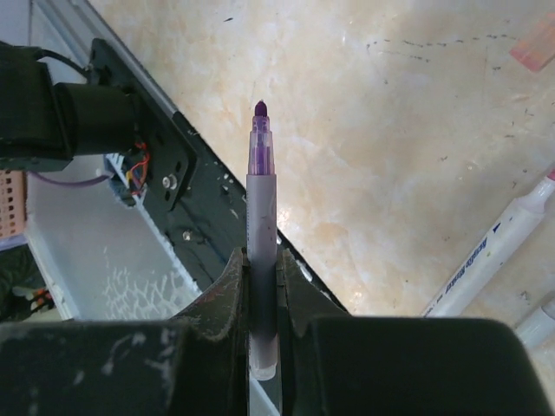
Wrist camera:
breadth of the purple marker (centimeters):
1.0
est. length of the purple marker (centimeters):
10.2
the purple marker depth estimate (centimeters):
11.9
